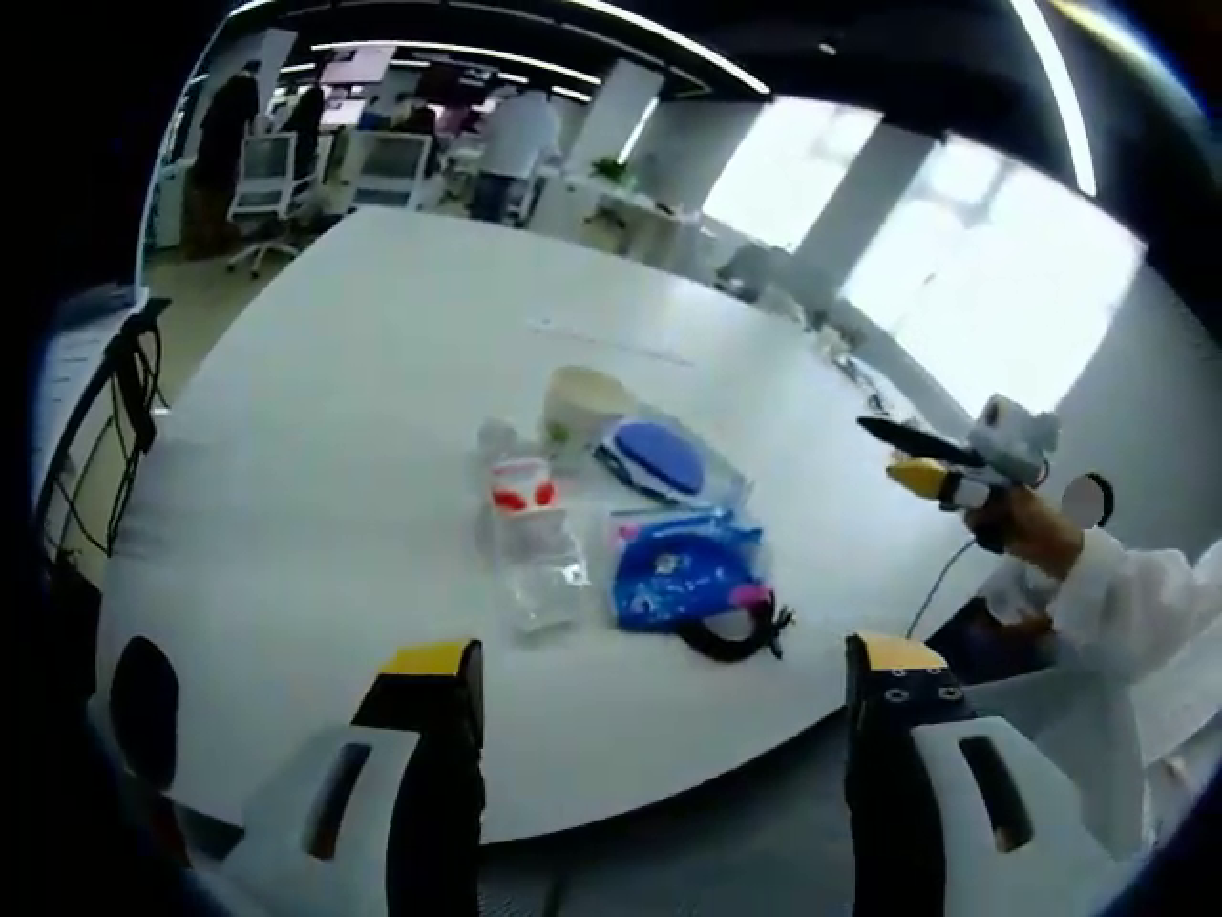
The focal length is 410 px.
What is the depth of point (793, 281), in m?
2.335
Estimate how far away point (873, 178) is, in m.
2.078
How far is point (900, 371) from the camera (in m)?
2.178
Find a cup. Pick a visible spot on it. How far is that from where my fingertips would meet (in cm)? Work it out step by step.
Where the fingertips would meet: pixel (642, 629), depth: about 12.4 cm
Cup: pixel (587, 400), depth: about 34.7 cm
Forward = object depth - fingertip depth = 34.7 - 12.4 = 22.3 cm
Right of the fingertips: about -5.3 cm
Down from the fingertips: about -11.3 cm
Total distance = sqrt(forward^2 + right^2 + down^2) = sqrt(22.3^2 + (-5.3)^2 + (-11.3)^2) = 25.6 cm
